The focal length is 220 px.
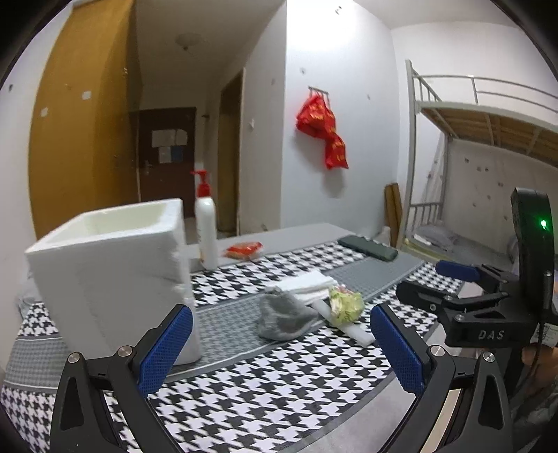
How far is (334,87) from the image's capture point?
1.42 m

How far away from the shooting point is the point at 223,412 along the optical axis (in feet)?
0.50

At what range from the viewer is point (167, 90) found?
2.66 m

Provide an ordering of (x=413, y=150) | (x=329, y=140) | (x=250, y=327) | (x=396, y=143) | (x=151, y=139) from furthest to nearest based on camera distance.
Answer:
1. (x=151, y=139)
2. (x=396, y=143)
3. (x=329, y=140)
4. (x=413, y=150)
5. (x=250, y=327)

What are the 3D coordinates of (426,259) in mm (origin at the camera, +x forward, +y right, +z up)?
(1237, 1012, -117)

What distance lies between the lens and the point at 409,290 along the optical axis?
0.14 metres

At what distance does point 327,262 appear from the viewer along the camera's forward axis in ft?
1.55

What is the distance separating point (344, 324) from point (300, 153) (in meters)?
1.43

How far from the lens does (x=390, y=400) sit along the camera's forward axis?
0.516 ft

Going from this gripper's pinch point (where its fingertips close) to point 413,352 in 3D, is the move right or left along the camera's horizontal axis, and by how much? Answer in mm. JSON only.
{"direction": "right", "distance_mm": 53}

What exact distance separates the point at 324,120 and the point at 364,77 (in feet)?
3.08

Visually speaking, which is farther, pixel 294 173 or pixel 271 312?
pixel 294 173

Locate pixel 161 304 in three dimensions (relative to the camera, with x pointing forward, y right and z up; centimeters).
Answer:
(16.9, -10.8, -5.6)

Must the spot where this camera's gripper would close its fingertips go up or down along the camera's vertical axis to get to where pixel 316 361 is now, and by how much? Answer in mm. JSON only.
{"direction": "down", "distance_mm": 105}

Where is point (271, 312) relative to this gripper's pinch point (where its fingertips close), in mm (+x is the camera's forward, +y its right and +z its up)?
(119, -11, -49)

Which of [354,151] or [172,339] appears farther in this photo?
[354,151]

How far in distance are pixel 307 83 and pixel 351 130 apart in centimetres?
60.4

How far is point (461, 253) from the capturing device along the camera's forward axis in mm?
1192

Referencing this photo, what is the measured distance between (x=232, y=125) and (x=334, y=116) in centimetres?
164.1

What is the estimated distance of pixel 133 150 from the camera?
2417 millimetres

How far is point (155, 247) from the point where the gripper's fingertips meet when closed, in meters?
0.11

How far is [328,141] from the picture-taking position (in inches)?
59.82

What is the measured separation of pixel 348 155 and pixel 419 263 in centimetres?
151.9

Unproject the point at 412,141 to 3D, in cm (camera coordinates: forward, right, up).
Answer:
(113.8, 89.4, 68.8)

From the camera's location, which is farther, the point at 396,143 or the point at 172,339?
the point at 396,143

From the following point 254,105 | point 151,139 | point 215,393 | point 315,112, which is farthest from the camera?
point 151,139

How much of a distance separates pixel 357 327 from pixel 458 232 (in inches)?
88.54
